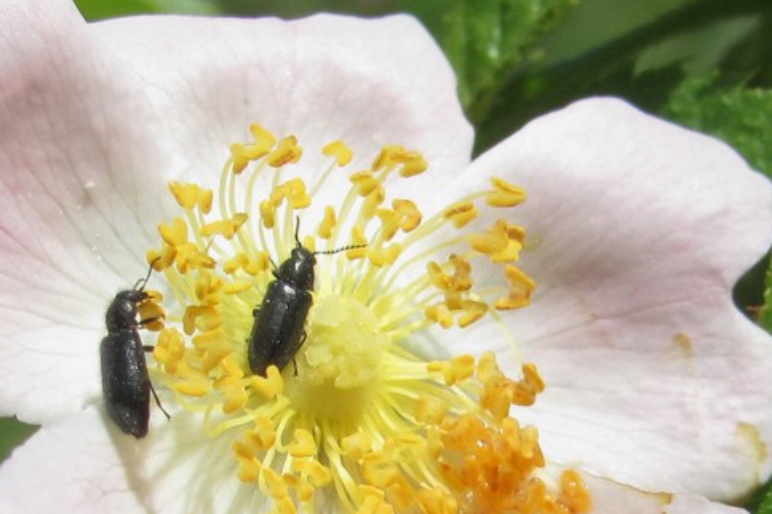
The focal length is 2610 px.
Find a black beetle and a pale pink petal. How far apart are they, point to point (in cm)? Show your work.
Black beetle: at (127, 364), depth ≈ 13.2 cm
Pale pink petal: at (643, 300), depth ≈ 13.8 cm
Difference in the image plane ≈ 2.7 cm
Depth difference = 13.8 - 13.2 = 0.6 cm
Total distance = √(difference in the image plane² + depth difference²) = √(2.7² + 0.6²) = 2.8 cm
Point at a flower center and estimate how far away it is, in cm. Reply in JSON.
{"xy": [363, 383], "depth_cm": 14.8}
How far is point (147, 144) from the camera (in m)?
0.137
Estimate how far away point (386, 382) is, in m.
0.149
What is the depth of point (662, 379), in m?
0.137
